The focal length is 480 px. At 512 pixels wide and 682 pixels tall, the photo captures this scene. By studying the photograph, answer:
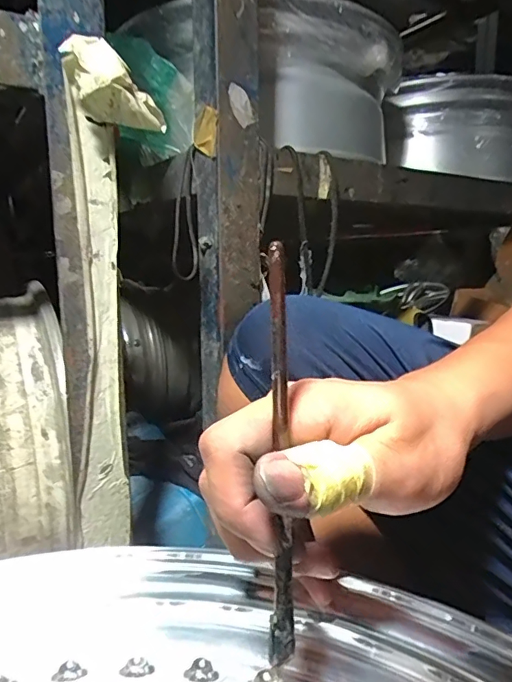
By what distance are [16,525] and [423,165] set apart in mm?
945

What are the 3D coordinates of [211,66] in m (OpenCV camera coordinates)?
(-0.042, -0.258, 0.454)

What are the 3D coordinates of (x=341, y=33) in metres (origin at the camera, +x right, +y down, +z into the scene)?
(0.112, -0.402, 0.631)

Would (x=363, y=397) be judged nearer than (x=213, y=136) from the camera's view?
Yes

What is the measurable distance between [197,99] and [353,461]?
1.419ft

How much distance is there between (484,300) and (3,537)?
101.5 cm

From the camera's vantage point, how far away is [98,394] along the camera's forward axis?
1.287 feet

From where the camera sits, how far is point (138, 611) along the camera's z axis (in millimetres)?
227

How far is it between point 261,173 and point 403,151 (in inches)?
23.86

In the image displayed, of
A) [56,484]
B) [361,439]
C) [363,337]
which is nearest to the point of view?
[361,439]

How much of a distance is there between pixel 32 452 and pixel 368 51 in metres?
0.653

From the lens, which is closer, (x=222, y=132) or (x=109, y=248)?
(x=109, y=248)

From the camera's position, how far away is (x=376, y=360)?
1.035 ft

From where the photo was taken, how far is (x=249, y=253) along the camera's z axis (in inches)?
19.19

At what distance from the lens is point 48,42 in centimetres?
34.6

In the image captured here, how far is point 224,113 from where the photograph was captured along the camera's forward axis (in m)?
0.454

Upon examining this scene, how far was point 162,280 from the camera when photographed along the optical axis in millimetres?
1355

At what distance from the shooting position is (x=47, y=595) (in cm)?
23.1

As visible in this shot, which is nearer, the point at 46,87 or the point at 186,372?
the point at 46,87

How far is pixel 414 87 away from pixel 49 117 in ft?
2.670

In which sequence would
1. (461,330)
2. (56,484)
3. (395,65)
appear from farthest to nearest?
(461,330), (395,65), (56,484)

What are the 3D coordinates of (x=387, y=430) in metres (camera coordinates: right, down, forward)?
(0.051, 0.035, 0.186)

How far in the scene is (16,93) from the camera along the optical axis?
1.158ft
